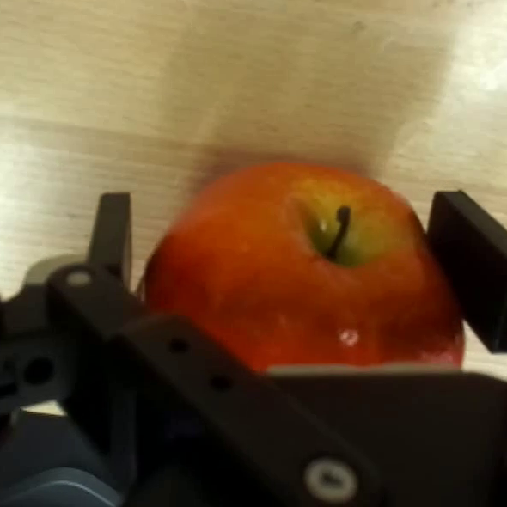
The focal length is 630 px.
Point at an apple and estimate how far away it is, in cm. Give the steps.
Location: (297, 266)
Edges: (145, 270), (436, 262)
Apparent span = √((436 - 145)² + (270 - 262)²) = 291 px
Actual span ≈ 6.7 cm
Depth = focal length · actual span / apparent span = 630 · 6.7 / 291 = 14.5 cm
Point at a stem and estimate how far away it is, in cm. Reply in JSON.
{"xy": [344, 222], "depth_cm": 14.9}
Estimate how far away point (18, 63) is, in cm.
16.8
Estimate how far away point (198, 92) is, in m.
0.171
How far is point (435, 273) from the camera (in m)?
0.144
